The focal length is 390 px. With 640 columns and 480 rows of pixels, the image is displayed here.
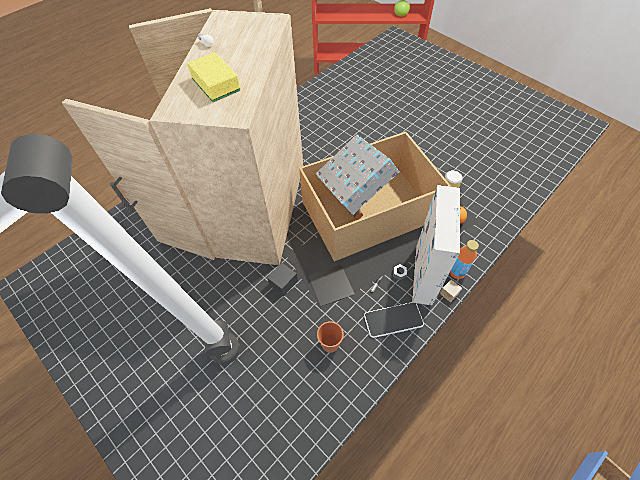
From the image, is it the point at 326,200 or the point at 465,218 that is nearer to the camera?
the point at 465,218

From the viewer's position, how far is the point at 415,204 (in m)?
1.154

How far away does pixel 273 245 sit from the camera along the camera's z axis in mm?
1124

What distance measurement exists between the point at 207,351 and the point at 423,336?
1.893 ft

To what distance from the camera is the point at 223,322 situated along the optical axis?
1001 mm

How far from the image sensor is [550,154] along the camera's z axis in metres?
1.448

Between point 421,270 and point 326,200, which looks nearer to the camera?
point 421,270

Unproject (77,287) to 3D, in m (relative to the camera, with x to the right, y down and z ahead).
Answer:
(-0.741, 0.145, 1.197)

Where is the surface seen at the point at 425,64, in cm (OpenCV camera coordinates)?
(47.6, -79.2, 176.8)

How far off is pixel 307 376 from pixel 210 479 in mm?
322

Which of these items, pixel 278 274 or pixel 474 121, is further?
pixel 474 121

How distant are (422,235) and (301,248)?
1.237 ft

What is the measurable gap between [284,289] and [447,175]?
61.7cm

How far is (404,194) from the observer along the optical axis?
1358 mm

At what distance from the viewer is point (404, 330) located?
1.090 metres

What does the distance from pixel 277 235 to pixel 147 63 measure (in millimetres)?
584

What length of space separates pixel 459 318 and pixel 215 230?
54.07 inches

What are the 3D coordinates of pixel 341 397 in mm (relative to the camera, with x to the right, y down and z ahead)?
(55, 404, 1005)

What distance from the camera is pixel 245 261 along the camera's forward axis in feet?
4.042

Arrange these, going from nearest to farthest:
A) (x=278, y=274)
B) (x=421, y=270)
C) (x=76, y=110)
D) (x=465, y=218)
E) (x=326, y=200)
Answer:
1. (x=76, y=110)
2. (x=421, y=270)
3. (x=278, y=274)
4. (x=465, y=218)
5. (x=326, y=200)

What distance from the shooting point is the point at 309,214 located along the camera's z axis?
4.331ft

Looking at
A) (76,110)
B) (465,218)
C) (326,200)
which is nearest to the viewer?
(76,110)

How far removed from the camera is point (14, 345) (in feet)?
6.364
